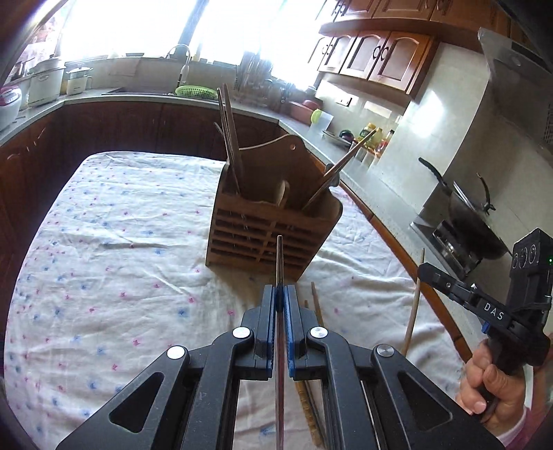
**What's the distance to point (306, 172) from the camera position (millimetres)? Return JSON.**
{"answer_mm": 271}

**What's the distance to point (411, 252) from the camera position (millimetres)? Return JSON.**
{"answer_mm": 484}

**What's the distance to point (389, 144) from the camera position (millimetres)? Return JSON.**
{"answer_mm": 873}

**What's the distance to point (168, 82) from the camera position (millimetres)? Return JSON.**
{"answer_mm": 1106}

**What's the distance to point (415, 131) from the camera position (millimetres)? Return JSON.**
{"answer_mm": 731}

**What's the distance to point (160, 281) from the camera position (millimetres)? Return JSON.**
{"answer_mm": 229}

